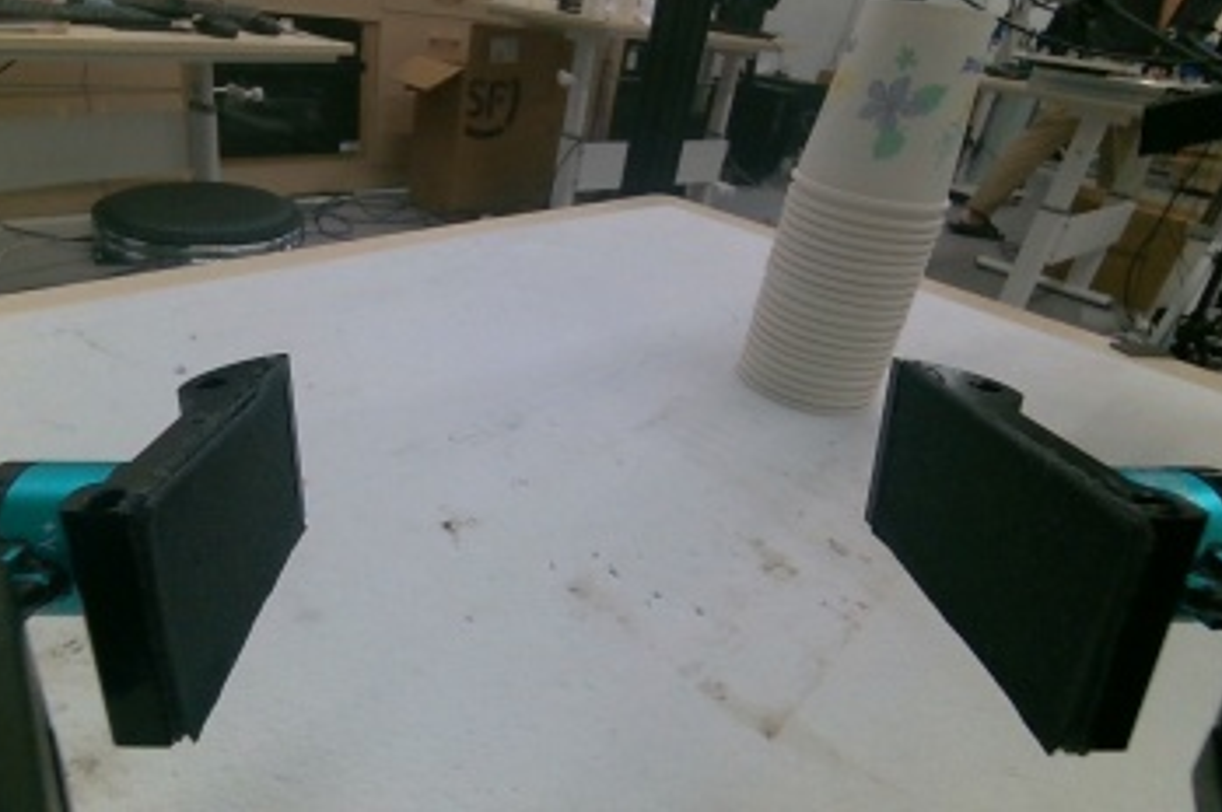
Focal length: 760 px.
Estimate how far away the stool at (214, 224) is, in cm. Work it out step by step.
Actual span: about 29.9 cm
Edge pixels: (96, 224), (302, 224)
Apparent span = 302 - 96 = 206 px
Distance from the camera = focal length * actual span / apparent span = 760 * 29.9 / 206 = 110.3 cm
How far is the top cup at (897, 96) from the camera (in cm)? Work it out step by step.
Actual span: about 5.9 cm
Edge pixels: (834, 79), (969, 117)
Apparent span = sqrt((969 - 834)^2 + (117 - 79)^2) = 140 px
Distance from the camera = focal length * actual span / apparent span = 760 * 5.9 / 140 = 32.0 cm
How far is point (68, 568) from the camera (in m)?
0.07
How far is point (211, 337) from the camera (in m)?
0.37
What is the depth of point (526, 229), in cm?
61.2
